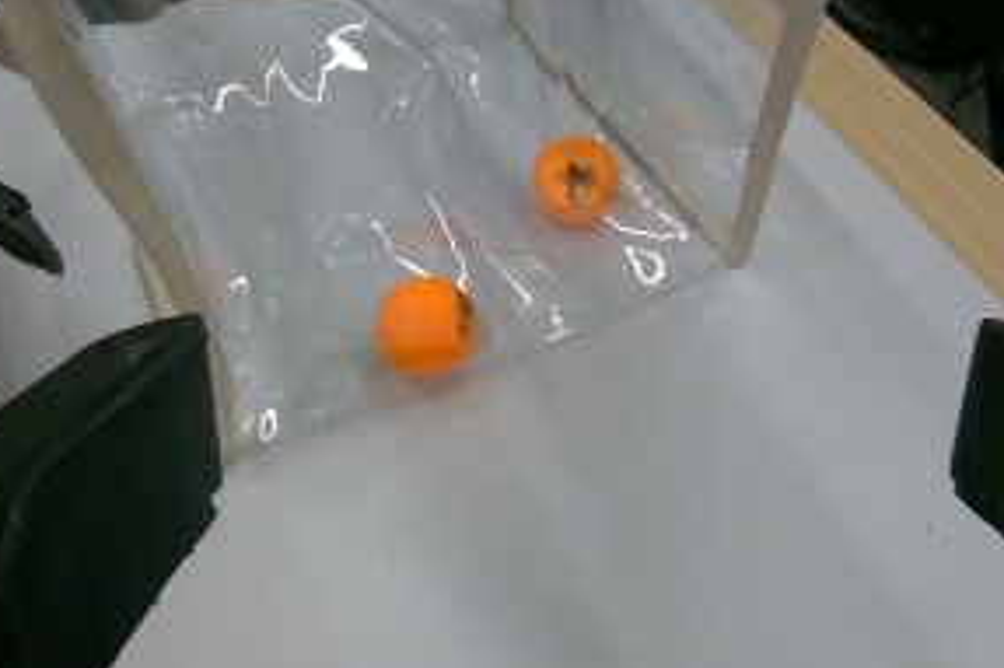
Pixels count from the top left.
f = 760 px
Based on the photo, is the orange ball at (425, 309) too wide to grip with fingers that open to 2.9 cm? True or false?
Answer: true
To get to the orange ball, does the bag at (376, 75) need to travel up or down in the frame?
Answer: down
